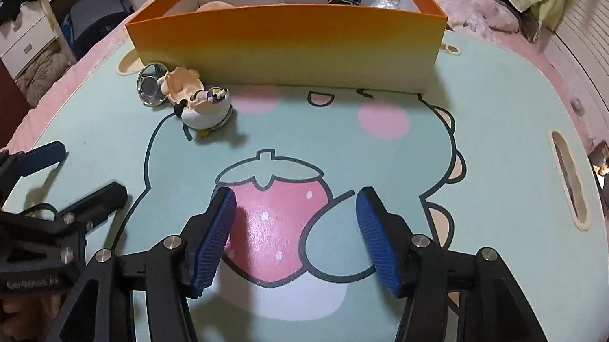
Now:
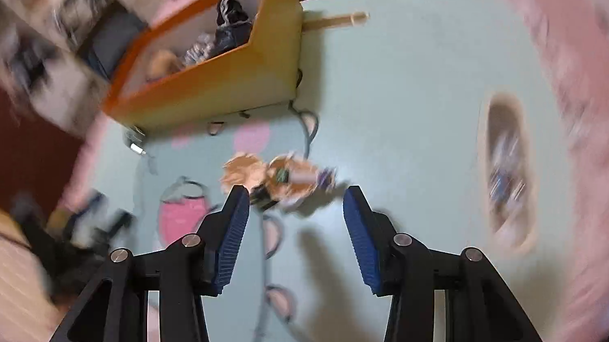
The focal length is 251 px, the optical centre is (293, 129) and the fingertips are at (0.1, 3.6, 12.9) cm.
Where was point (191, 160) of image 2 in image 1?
[282, 131]
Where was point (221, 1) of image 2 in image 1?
out of view
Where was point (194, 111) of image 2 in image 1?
[289, 71]
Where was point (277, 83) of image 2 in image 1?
[429, 68]
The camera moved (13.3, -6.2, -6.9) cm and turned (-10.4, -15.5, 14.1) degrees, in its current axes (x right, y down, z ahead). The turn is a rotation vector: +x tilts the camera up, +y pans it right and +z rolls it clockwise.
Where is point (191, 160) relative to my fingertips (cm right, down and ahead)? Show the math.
Same point in image 1: (282, 131)
Lens distortion: small
Corrected for the turn = (282, 131) rotated by (10.4, 15.5, -14.1) degrees = (346, 79)
Parallax in x = 346 − 191 = 155 px
Pixels from centre = 346 − 293 = 53 px
Depth = (focal length × move right − pixels from centre × move ahead) / parallax = (251 × 13.3 − 53 × (-6.9)) / 155 = (3338.3 − (-365.7)) / 155 = 3704 / 155 = 23.9 cm
Right of the camera ≈ -10.5 cm
Down from the camera ≈ 3.2 cm
Offset = (right, down, depth) − fingertips = (-10.5, 3.2, 23.9) − (0.1, 3.6, 12.9) = (-10.6, -0.4, 11.0) cm
Would closing now pinch that exact spot? no
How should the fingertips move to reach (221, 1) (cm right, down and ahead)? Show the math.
Same point in image 1: out of view, so can't triangulate
Depth ≈ 22.2 cm
Right of the camera ≈ -7.3 cm
Down from the camera ≈ -12.9 cm
Offset = (right, down, depth) − fingertips = (-7.3, -12.9, 22.2) − (0.1, 3.6, 12.9) = (-7.4, -16.5, 9.3) cm
Would closing now pinch that exact spot? no
